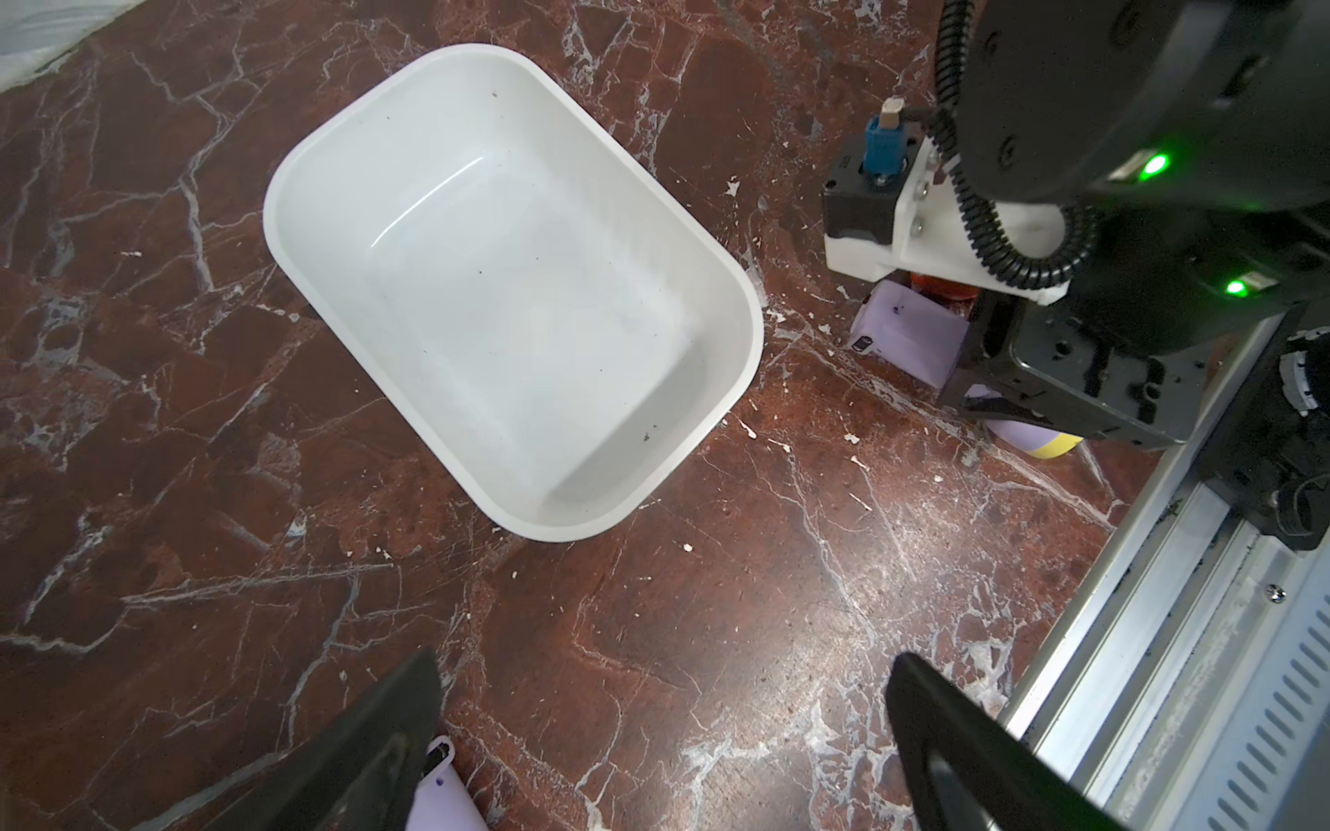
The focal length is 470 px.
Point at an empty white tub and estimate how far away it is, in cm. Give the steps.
Location: (302, 181)
Opposite edges: (385, 394), (650, 175)
Size in pixels = √((650 − 385)² + (394 − 175)²) = 344 px
Actual size ≈ 16.8 cm
Depth = focal length × actual size ÷ size in pixels = 470 × 16.8 ÷ 344 = 23.0 cm
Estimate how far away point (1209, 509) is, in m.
0.282
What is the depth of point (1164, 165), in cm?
8.6
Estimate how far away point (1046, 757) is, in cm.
24.9
